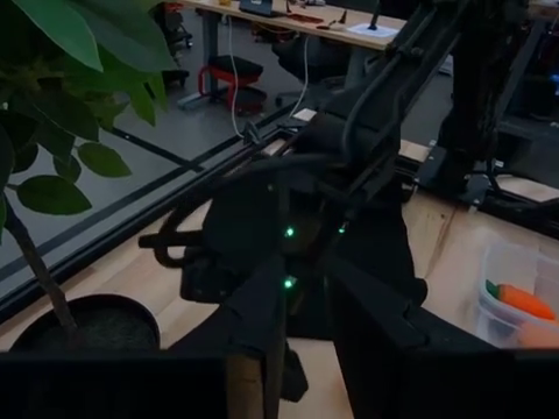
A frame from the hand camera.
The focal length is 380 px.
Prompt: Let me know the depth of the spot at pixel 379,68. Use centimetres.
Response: Roughly 33.6 centimetres.

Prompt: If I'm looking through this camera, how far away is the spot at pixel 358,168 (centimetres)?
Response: Roughly 29.3 centimetres.

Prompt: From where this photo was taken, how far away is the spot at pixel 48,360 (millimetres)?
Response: Roughly 33 millimetres.

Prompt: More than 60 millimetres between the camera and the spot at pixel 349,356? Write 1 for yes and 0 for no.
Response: 1

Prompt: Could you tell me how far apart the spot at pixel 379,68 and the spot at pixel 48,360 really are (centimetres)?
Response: Roughly 35.0 centimetres.

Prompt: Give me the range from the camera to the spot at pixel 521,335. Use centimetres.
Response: Roughly 43.3 centimetres.

